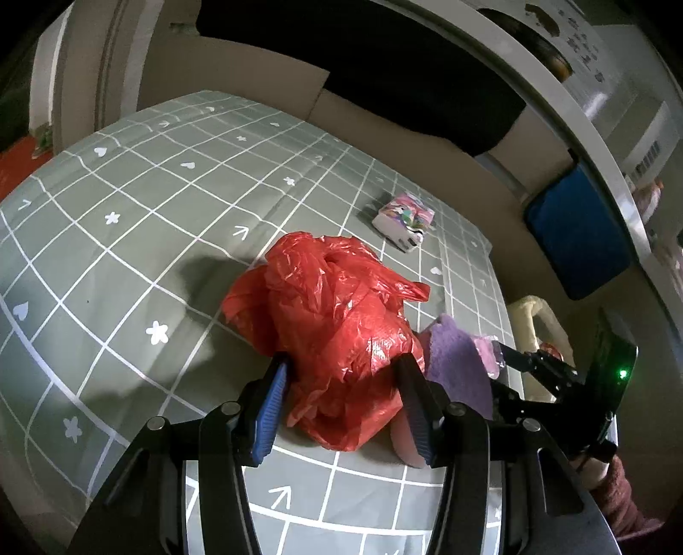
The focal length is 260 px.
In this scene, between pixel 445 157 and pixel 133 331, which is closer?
pixel 133 331

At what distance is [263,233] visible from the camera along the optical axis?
0.193 meters

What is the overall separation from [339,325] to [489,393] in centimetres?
13.3

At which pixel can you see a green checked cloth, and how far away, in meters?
[128, 265], 0.122 meters

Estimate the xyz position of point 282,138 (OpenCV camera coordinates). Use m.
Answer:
(-0.083, -0.206, 0.313)

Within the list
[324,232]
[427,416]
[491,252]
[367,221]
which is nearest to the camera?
[427,416]

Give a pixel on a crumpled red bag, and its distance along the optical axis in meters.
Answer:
(337, 325), 0.104 meters

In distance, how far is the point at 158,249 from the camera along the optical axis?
140 millimetres

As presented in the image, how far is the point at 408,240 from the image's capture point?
26.3 centimetres

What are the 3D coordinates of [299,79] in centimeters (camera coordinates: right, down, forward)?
(-7.8, -37.1, 35.2)

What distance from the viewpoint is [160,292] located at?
0.414 feet

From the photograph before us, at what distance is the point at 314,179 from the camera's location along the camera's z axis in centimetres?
27.7

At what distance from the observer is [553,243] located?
1.407 feet

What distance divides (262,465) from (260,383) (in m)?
0.053

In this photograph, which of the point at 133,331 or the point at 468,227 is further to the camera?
the point at 468,227

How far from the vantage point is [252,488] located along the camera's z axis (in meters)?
0.092

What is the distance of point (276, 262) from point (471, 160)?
43.5cm

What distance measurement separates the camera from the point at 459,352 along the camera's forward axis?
168mm

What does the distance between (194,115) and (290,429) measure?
37.4cm
